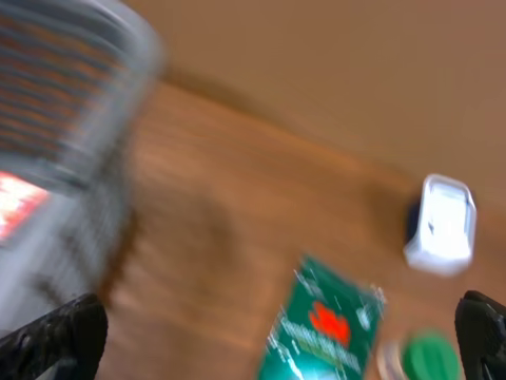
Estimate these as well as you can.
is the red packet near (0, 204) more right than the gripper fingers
nope
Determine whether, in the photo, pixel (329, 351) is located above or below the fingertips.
below
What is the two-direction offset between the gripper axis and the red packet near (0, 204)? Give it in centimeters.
left 33.0 cm; down 11.5 cm
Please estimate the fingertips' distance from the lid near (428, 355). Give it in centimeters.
38.8 cm
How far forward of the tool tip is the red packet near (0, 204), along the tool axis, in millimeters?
275 mm
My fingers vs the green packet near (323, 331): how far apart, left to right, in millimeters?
right 53 mm
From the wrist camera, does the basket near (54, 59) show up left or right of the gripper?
left
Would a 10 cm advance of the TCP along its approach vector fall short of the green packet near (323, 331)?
yep
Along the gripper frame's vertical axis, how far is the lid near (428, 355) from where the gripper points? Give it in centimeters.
down 28.0 cm
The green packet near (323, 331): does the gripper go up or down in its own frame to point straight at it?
down
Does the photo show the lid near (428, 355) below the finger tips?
yep
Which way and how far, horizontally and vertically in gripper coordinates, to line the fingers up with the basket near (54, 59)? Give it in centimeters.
left 20.6 cm; up 4.4 cm
